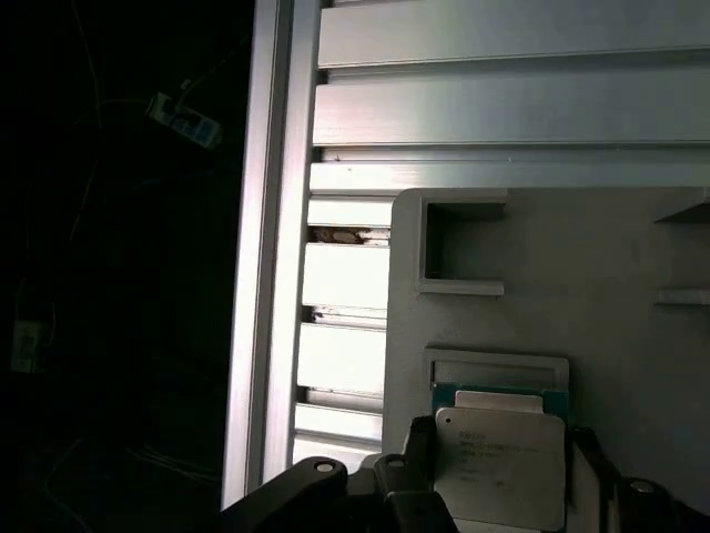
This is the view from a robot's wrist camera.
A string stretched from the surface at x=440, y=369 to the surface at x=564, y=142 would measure four inches.
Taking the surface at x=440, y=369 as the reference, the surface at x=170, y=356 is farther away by thirty-six inches.
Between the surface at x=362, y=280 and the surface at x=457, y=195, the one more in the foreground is the surface at x=457, y=195.
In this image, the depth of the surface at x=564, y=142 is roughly seven inches.
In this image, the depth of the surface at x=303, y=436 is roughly eight inches.
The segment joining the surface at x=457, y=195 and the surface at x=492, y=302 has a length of two inches.
